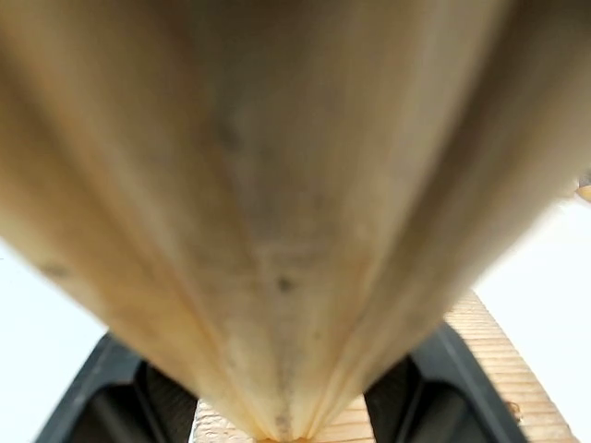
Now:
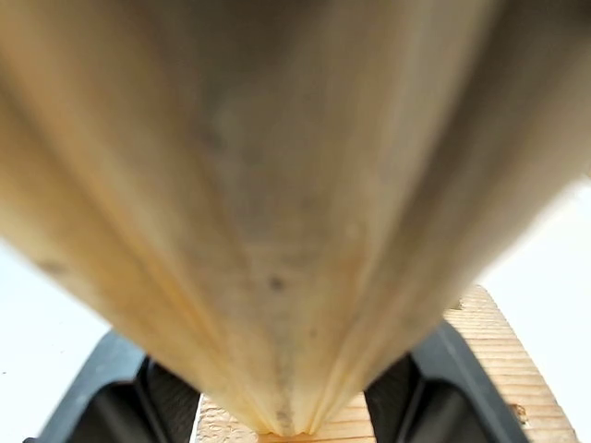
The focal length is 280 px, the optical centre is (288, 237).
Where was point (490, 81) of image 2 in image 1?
moved
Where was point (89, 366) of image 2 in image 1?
on the gripper
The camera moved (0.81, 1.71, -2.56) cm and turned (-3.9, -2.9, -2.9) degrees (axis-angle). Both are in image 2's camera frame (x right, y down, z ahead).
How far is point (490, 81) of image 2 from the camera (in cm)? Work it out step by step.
In image 1: it moved, so can't triangulate
Estimated depth ≈ 2.9 cm
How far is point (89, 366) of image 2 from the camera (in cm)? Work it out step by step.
In image 1: it moves with the camera, so can't triangulate
Estimated depth ≈ 5.7 cm
